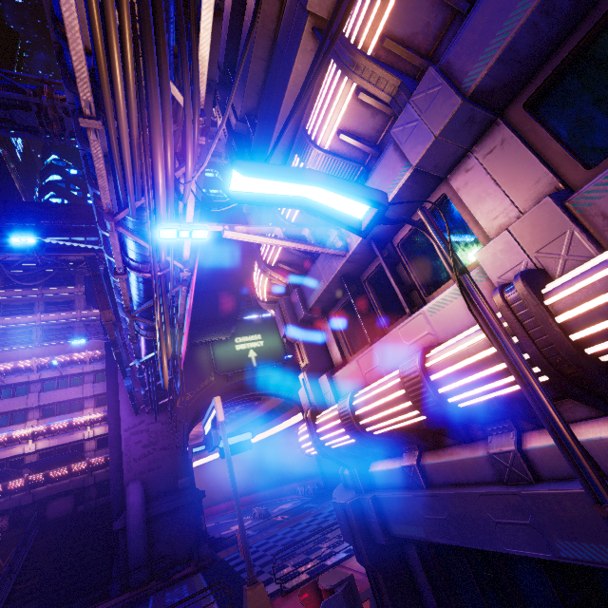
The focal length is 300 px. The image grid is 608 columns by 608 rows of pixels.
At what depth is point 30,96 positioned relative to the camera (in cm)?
1535

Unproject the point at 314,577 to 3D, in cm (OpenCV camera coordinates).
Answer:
(40, 1005, 1119)

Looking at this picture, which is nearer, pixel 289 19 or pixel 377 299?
pixel 377 299

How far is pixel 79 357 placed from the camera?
36750 mm

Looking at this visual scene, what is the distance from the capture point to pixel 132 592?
18469mm

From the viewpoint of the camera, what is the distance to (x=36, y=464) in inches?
1142

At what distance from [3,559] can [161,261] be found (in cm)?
3466

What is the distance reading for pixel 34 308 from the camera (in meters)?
45.2

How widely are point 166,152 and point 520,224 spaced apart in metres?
5.39

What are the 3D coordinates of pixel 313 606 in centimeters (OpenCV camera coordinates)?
(17, 567, 570)

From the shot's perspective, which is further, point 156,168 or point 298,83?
point 298,83

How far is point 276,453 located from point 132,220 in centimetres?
4060

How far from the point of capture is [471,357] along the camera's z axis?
3154 mm

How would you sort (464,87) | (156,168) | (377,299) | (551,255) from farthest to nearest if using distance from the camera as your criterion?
(377,299), (156,168), (464,87), (551,255)

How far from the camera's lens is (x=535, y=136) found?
3414 millimetres

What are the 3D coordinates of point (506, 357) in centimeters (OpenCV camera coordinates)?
(162, 43, 243)

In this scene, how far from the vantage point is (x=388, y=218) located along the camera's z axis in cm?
281

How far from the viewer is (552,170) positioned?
3.26m

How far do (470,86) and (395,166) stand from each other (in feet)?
4.20

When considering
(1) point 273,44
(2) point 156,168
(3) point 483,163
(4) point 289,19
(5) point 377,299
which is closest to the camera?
(3) point 483,163

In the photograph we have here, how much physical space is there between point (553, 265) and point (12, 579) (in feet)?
112

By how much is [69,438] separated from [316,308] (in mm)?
38930

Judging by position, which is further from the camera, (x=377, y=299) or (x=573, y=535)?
(x=377, y=299)
